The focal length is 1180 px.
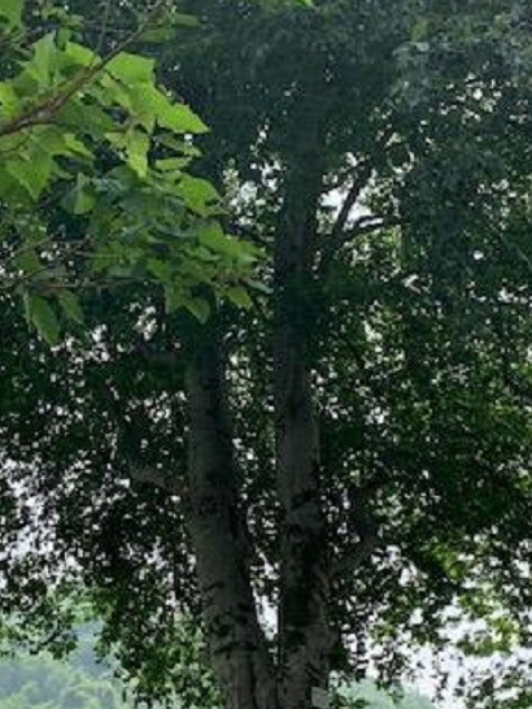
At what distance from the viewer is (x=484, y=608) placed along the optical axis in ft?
60.8

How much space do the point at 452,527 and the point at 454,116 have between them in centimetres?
683

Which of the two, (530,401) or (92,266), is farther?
(530,401)

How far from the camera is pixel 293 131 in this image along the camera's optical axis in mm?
11265

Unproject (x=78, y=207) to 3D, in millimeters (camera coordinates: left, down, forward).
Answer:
(670, -526, 4166)

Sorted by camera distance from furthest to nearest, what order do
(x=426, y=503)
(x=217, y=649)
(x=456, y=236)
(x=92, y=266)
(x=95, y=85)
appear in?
(x=426, y=503), (x=217, y=649), (x=456, y=236), (x=92, y=266), (x=95, y=85)

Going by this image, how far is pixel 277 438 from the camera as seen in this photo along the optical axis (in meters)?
13.9

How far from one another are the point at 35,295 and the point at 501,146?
709 cm

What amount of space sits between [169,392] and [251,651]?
133 inches

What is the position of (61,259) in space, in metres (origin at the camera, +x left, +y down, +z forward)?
(0.79, -0.37, 4.54)

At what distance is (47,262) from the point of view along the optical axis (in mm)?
5336

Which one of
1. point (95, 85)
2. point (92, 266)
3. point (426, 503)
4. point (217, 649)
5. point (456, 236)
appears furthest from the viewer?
point (426, 503)

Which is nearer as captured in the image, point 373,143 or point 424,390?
point 373,143

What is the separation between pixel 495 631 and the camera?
19.0 meters

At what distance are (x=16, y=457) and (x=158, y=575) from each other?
2.97 metres

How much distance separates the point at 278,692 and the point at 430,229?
5.16 metres

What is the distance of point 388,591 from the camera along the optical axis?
17.3 m

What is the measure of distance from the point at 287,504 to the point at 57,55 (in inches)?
399

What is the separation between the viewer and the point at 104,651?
18.5 meters

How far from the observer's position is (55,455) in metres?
14.7

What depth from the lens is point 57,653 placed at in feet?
59.1

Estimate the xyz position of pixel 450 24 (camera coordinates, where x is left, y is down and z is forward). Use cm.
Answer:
(-148, -266, 956)
